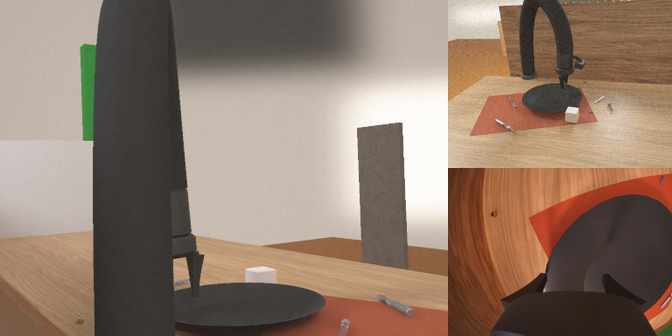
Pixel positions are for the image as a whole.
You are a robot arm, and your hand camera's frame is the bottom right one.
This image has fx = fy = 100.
**What planar nudge makes the fingers point straight at the drill bit at 670,295?
A: left by 287 mm, up by 134 mm
B: right by 287 mm, down by 134 mm
C: left by 287 mm, down by 134 mm
D: right by 287 mm, up by 134 mm**
B

**Is the bolt at 662,180 less than 100 mm from the gripper's fingertips?
A: No
B: Yes**
A

**Going 100 mm along the direction the fingers point: short of the drill bit at 670,295 still?
A: Yes
B: No**
B

